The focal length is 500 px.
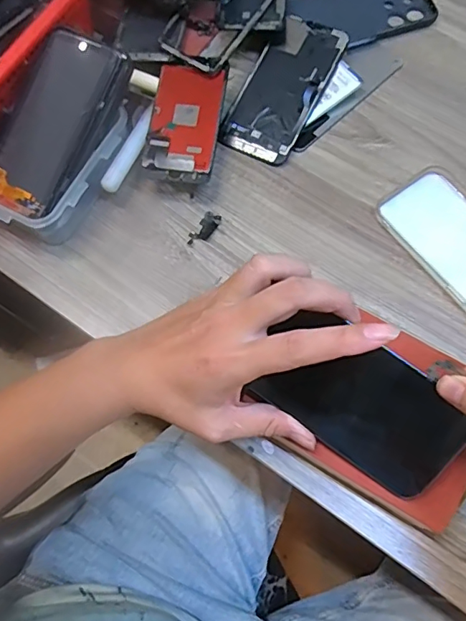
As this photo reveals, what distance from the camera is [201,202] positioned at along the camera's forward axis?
458 mm

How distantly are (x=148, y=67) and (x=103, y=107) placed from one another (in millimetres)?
93

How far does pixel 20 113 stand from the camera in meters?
0.421

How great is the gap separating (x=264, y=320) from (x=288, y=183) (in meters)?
0.203

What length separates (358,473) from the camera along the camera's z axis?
13.64 inches

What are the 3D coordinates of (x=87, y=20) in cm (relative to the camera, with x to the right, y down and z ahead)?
(-14.4, -28.8, 49.3)

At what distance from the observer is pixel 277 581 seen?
61.5 cm

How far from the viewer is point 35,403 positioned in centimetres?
34.4

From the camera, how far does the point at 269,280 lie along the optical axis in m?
0.313

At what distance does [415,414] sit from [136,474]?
0.315 m

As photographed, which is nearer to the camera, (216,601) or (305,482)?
(305,482)

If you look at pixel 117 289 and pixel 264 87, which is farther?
pixel 264 87

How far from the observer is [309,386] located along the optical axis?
59.6 cm

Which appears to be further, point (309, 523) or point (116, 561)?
point (309, 523)

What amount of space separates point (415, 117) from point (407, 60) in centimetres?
6.8

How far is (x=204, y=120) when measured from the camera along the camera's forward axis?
17.64 inches

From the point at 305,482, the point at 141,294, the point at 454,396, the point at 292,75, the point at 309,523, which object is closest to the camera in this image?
the point at 454,396

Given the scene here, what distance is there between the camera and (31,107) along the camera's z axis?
418mm

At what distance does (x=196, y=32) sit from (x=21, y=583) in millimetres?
557

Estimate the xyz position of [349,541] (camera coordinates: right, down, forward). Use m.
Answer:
(0.231, 0.458, 0.995)

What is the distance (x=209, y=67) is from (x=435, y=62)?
9.09 inches

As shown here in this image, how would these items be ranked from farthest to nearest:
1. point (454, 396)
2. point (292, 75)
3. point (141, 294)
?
point (292, 75) > point (141, 294) > point (454, 396)

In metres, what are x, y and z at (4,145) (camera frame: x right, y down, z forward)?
(-0.194, -0.141, 0.423)
